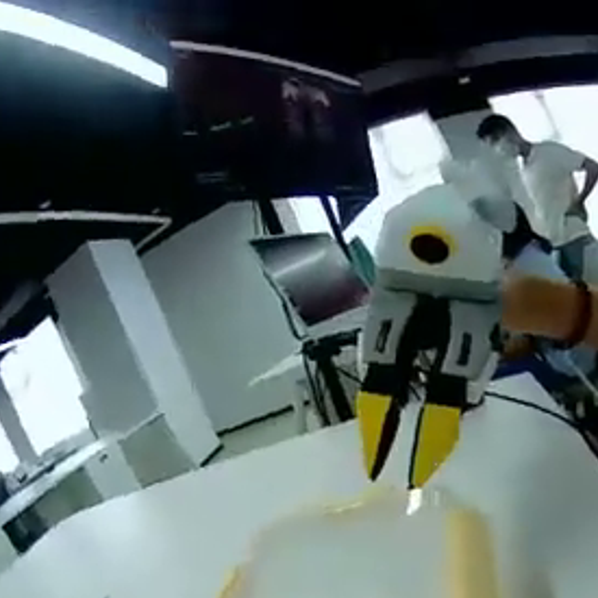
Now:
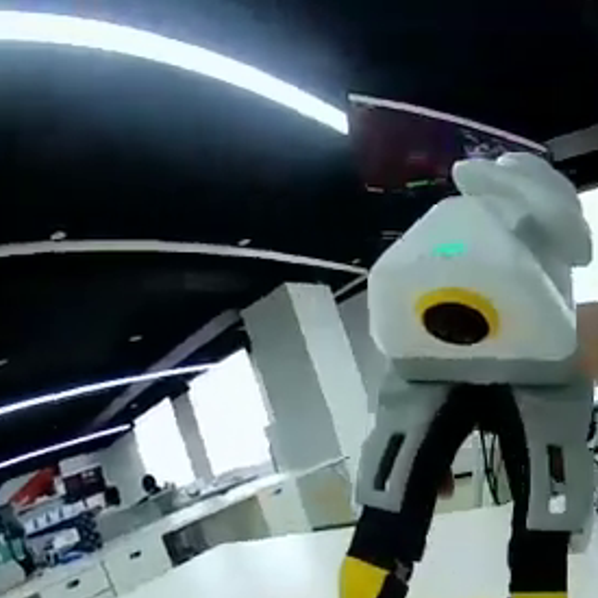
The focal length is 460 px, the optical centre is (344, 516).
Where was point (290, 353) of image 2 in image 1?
[97, 314]
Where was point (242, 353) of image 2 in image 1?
[48, 322]
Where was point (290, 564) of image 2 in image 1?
[139, 517]
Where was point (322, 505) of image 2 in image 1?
[147, 463]
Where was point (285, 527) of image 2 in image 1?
[117, 490]
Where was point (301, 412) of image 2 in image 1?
[114, 373]
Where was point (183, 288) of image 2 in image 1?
out of view
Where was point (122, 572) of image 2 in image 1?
out of view
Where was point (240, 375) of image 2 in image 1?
[49, 345]
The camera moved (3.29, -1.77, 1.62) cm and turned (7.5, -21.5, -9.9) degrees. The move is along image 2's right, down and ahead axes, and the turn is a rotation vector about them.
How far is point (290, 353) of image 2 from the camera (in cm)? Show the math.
Same point in image 1: (97, 314)
Lens distortion: too large to triangulate
Depth by eye ~ 443.7 cm
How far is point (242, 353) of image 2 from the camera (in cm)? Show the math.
Same point in image 1: (48, 322)
Lens distortion: too large to triangulate
Depth by eye ~ 530.0 cm
